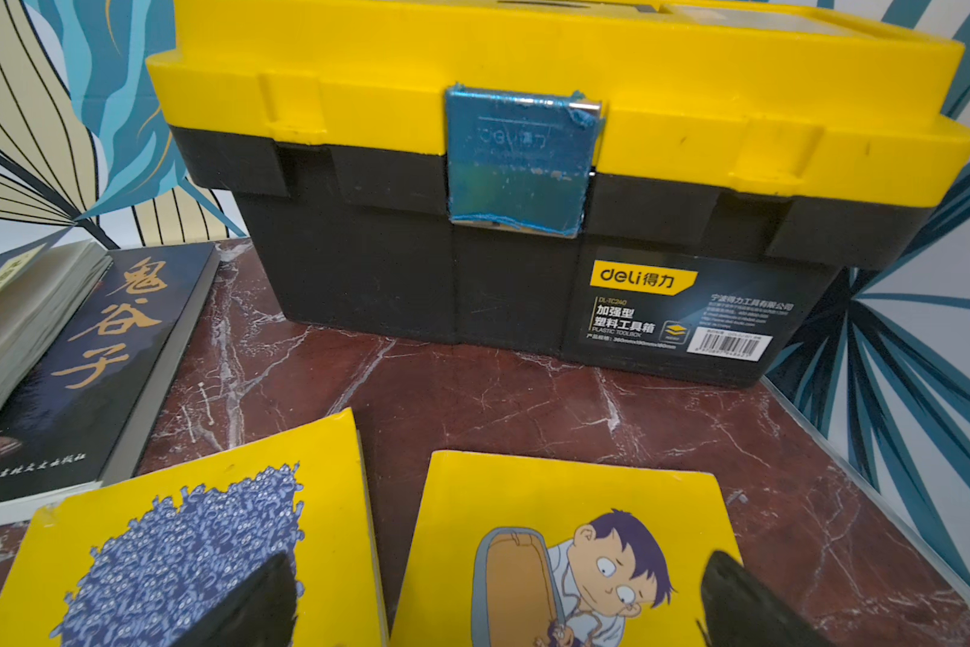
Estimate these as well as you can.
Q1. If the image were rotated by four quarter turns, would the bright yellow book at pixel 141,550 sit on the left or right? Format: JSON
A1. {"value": "left"}

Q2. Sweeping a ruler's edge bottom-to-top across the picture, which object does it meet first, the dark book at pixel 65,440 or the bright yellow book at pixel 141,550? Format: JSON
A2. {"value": "the bright yellow book"}

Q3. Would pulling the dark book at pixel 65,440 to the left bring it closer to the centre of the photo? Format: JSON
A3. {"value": "no"}

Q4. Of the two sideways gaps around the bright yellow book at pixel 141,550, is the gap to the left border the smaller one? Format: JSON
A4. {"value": "yes"}

